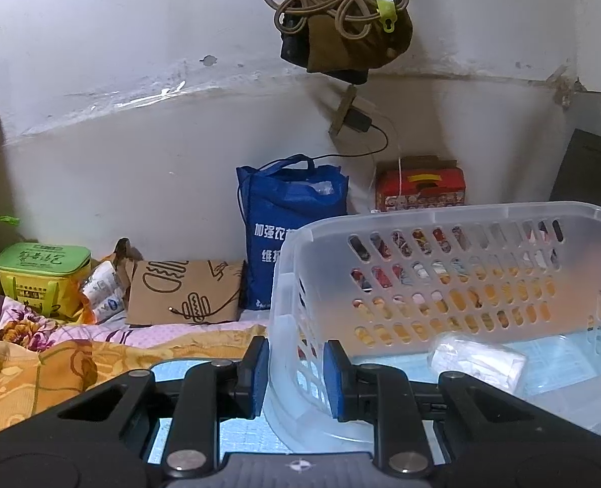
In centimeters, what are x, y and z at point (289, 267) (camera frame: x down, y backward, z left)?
(1.4, -21.5, 0.6)

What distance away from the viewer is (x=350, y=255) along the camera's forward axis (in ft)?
0.878

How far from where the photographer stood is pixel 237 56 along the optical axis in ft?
2.721

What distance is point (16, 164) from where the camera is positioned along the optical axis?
81.5cm

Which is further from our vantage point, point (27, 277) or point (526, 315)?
point (27, 277)

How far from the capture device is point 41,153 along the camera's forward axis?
820 millimetres

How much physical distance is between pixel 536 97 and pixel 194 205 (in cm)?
110.0

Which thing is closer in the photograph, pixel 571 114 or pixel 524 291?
pixel 524 291

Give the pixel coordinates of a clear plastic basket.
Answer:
[473,214]

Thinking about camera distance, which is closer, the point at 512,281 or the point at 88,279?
the point at 512,281

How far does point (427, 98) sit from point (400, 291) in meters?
0.843

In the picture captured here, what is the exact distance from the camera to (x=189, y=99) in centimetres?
84.9

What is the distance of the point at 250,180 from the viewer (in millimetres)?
882

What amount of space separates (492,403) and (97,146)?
1.007 m

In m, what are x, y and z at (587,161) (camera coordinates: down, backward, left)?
(-0.279, -0.929, -0.920)

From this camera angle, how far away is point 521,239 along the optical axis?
0.848ft

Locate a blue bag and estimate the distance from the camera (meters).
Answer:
[287, 219], 0.865 meters

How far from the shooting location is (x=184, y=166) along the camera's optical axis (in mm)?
914

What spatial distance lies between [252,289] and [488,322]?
720mm

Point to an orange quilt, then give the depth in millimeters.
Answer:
(19, 375), 559 millimeters
